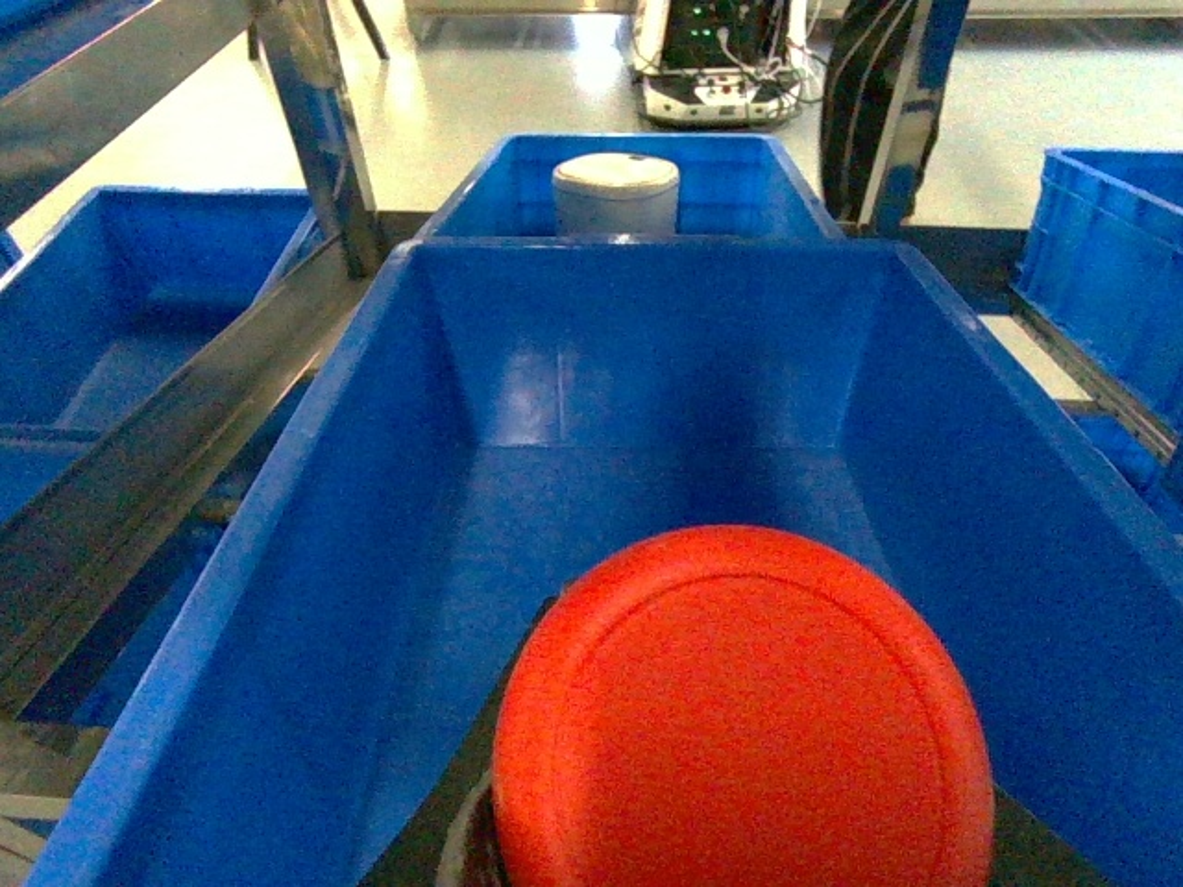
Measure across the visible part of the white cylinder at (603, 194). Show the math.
True size ≈ 13.9 cm
Opposite edges: (555, 194), (677, 194)
Apparent size = 677 − 555 = 122 px
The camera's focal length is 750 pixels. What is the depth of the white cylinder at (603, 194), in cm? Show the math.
Depth = focal length × true size / apparent size = 750 × 13.9 / 122 = 85.5 cm
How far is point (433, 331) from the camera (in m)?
0.53
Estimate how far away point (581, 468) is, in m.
0.59
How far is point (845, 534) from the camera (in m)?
0.53
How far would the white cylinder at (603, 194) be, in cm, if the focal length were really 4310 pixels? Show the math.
Depth = focal length × true size / apparent size = 4310 × 13.9 / 122 = 491.1 cm
